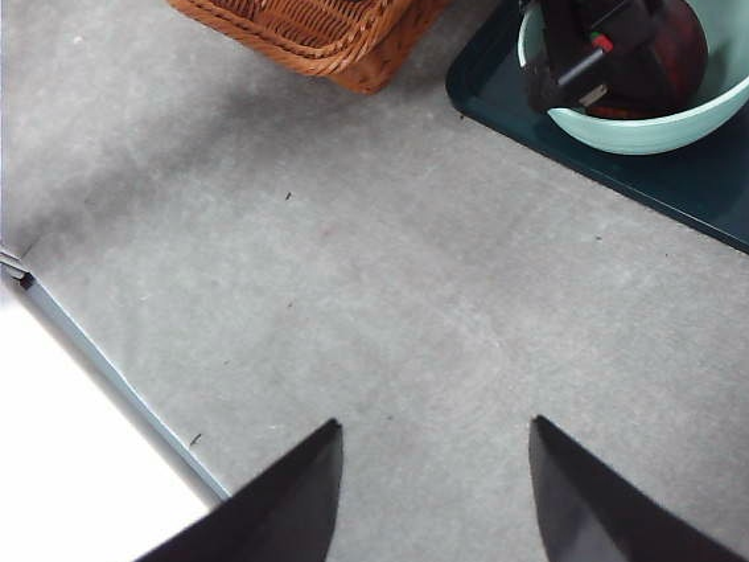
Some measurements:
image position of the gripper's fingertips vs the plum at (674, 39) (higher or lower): lower
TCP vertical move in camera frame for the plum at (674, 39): up
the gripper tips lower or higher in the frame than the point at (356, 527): higher
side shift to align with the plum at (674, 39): 107 mm to the right
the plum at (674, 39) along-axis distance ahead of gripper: 187 mm
